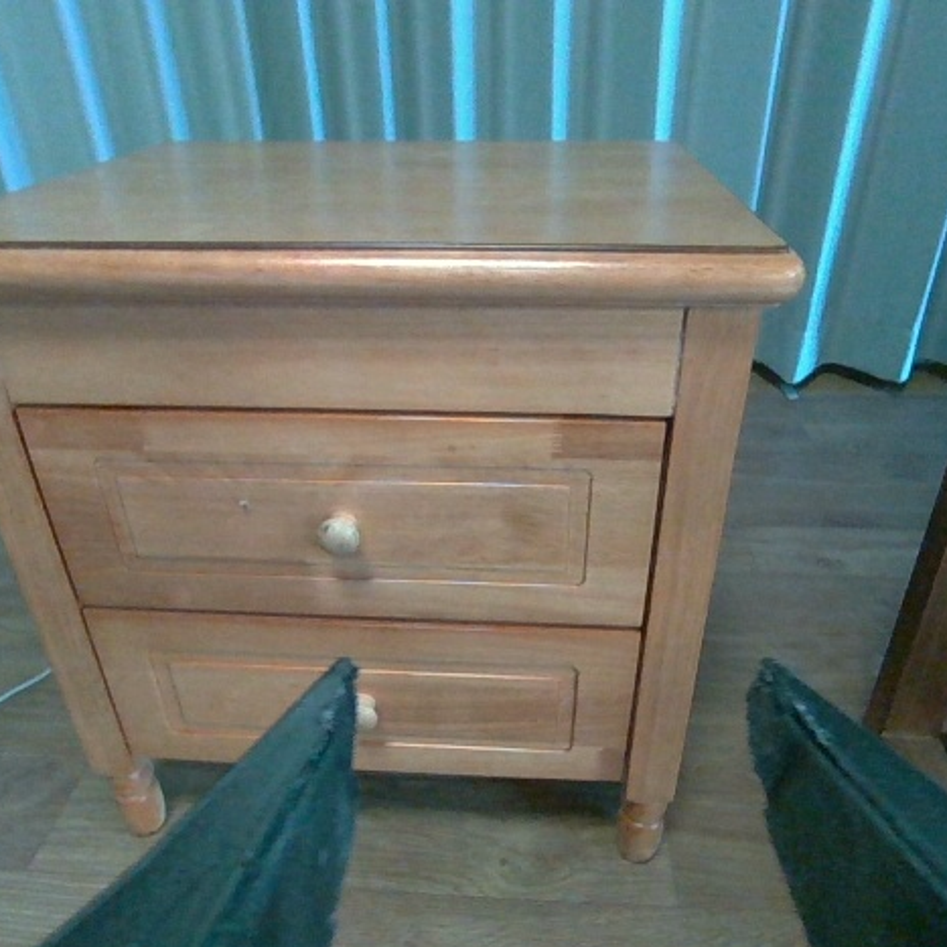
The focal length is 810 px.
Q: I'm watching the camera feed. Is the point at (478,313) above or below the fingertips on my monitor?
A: above
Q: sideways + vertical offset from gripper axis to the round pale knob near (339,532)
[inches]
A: left: 3.4; down: 7.1
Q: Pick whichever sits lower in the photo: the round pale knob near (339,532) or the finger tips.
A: the finger tips
